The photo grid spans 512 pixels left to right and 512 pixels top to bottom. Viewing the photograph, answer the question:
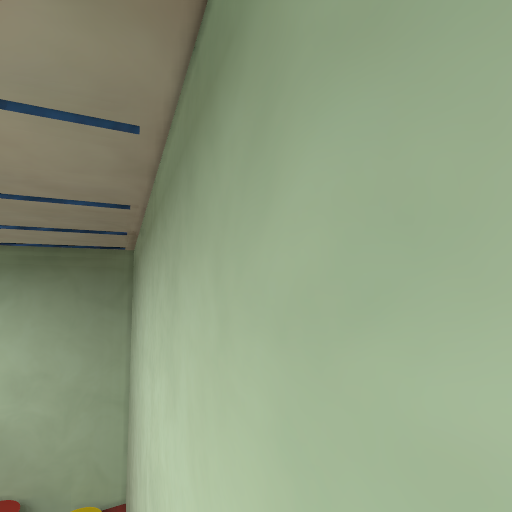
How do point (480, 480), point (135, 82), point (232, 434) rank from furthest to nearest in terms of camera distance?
point (135, 82) > point (232, 434) > point (480, 480)

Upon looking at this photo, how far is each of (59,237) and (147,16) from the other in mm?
2583

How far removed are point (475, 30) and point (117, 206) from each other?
165.2 centimetres

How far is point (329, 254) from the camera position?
211mm

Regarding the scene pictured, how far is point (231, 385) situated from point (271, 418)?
0.365ft

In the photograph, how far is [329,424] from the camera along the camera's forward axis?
20.4 centimetres

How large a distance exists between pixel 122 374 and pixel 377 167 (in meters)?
3.66

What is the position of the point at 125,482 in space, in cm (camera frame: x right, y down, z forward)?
(-138.6, 240.5, 307.1)

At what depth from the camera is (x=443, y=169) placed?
0.451ft

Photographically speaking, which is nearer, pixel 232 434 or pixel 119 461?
pixel 232 434

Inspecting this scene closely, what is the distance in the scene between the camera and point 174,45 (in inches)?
26.31

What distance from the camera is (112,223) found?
2.20 metres

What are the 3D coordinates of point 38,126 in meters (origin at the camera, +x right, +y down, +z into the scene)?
(-0.723, -0.431, 0.962)

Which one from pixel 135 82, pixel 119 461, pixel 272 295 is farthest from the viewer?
pixel 119 461

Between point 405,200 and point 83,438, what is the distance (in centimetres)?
387.0

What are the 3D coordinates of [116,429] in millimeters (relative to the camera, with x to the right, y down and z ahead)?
(-1496, 1861, 3102)

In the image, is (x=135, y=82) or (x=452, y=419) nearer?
(x=452, y=419)

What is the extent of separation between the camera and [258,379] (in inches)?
12.15

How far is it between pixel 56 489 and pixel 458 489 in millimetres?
4021

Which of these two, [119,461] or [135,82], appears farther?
[119,461]

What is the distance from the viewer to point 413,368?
0.15 meters

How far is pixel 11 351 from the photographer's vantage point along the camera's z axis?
9.263ft

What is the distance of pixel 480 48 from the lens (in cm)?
12.5
